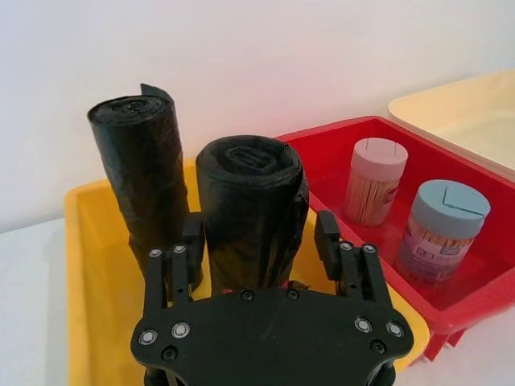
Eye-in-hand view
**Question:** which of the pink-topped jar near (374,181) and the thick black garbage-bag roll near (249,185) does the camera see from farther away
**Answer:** The pink-topped jar.

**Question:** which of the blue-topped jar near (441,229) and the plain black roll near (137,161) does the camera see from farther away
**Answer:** The blue-topped jar.

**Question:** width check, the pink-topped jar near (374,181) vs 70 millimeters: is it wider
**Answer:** No.

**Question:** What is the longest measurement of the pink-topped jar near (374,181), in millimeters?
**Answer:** 101 millimeters.

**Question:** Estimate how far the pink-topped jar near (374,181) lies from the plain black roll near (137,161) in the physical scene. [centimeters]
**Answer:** 25.1 centimeters.

